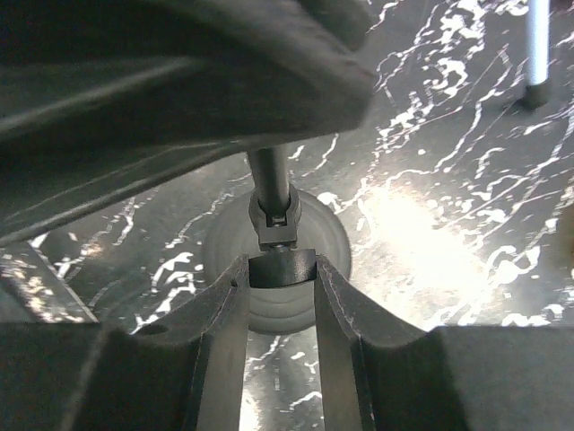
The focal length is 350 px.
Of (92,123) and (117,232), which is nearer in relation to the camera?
(92,123)

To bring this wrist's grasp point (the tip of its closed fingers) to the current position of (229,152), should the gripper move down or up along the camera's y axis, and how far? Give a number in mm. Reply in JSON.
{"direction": "up", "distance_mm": 33}

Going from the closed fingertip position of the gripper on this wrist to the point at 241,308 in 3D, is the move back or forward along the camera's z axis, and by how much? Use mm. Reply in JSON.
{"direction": "back", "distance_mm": 52}

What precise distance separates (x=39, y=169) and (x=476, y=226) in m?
0.308

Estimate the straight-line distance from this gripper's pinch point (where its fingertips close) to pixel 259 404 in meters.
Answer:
0.152

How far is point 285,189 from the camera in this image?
0.122 metres

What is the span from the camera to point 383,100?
0.326 metres

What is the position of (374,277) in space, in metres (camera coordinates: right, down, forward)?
(0.069, 0.046, 0.278)

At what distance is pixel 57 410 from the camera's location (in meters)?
0.029

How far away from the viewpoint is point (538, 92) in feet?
1.020

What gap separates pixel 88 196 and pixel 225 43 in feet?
0.122

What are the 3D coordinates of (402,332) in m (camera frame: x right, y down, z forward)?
(0.024, 0.023, 0.072)

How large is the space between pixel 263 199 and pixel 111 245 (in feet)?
0.673

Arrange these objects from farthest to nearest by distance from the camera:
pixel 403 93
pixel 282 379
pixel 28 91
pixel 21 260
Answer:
1. pixel 403 93
2. pixel 21 260
3. pixel 282 379
4. pixel 28 91

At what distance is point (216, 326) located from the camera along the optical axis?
0.077 metres

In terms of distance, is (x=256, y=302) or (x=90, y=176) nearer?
(x=90, y=176)

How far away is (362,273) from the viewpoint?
0.279m

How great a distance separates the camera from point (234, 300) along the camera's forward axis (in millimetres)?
97

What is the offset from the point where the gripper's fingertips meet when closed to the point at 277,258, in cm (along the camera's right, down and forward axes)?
(-0.2, -0.5, -1.7)

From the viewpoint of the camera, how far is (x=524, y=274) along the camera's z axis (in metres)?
0.282

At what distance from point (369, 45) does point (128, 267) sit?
0.988ft

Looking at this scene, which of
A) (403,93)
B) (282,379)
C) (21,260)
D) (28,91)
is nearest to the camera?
(28,91)

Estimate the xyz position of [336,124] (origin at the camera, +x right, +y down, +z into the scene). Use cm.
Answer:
(1.0, -1.8, 6.8)

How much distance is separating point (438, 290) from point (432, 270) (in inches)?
0.62

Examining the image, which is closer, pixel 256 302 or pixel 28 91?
pixel 28 91

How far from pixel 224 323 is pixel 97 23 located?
0.062 metres

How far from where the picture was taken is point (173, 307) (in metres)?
0.268
